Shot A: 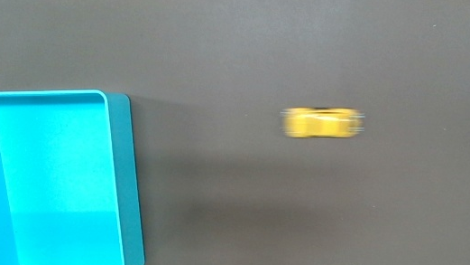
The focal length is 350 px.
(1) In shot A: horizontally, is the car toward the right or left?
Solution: right
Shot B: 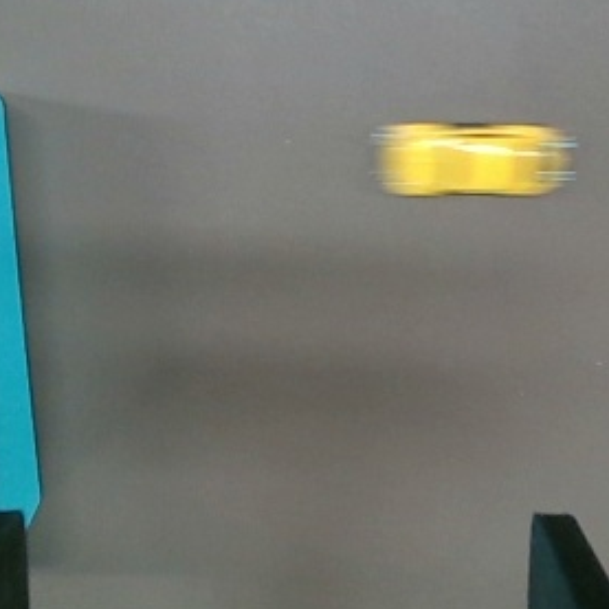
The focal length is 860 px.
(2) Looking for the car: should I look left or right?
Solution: right
